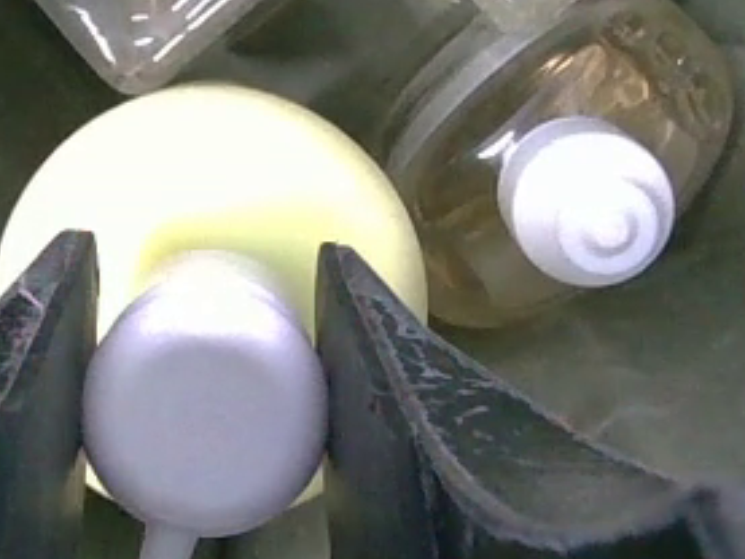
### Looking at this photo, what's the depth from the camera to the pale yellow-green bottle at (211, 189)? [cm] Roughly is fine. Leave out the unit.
16

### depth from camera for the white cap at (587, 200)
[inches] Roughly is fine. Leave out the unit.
7

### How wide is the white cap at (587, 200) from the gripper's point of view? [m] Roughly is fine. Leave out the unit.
0.03

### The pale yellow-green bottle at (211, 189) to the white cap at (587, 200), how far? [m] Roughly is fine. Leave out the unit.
0.07

